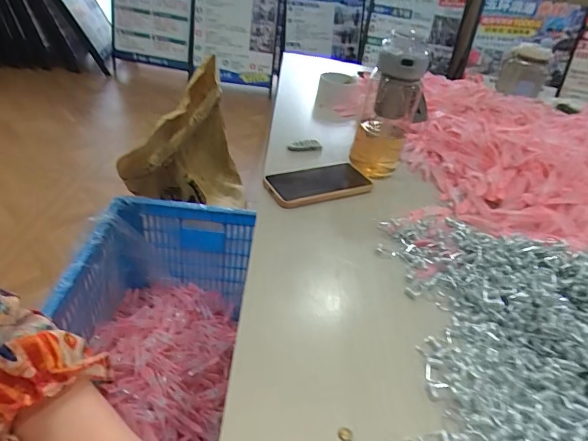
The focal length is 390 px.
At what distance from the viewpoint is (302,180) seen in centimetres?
60.4

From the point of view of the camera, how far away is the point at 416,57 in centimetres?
52.9

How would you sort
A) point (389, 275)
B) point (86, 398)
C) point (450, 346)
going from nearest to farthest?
point (86, 398)
point (450, 346)
point (389, 275)

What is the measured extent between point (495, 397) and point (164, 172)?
46.92 inches

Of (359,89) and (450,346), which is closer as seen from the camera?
(450,346)

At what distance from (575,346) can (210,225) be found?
2.906ft

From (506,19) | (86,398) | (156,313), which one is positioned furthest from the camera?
(506,19)

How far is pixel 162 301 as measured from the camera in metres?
1.09

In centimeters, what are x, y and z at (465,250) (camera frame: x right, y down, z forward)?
(20.8, 3.7, 47.0)

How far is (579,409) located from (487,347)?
8.2 cm

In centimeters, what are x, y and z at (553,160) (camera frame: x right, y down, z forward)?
(40.1, -9.2, 60.1)

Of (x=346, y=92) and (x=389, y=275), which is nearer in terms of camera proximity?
(x=389, y=275)

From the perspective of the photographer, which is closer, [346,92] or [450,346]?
[450,346]

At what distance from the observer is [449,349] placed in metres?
0.37

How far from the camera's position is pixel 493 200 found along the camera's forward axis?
58.2 centimetres

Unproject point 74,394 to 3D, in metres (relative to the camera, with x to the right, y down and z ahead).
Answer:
(-0.155, 0.123, 0.275)

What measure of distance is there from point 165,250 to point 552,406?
1013mm

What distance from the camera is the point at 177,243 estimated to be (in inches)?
44.39

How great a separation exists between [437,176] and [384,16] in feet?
6.92

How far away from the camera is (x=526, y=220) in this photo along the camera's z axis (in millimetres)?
548

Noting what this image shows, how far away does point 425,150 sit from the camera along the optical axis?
0.70m

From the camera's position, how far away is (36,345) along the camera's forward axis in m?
0.29

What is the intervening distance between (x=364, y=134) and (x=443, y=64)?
2313 millimetres
